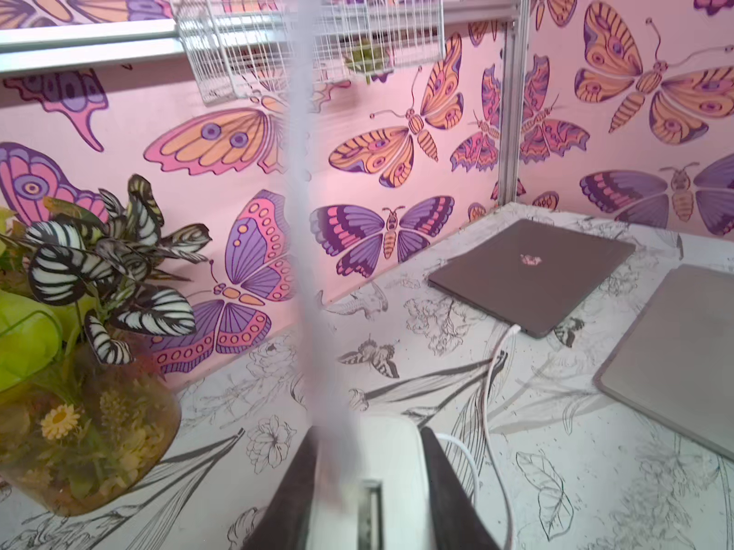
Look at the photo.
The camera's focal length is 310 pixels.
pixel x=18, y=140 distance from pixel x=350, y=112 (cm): 41.3
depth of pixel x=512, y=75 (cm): 70.9
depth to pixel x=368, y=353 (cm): 45.0
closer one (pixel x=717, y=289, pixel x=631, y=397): pixel x=631, y=397
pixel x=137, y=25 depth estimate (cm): 32.4
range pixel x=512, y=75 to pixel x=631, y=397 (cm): 68.4
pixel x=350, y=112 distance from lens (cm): 52.8
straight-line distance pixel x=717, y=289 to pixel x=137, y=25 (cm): 77.1
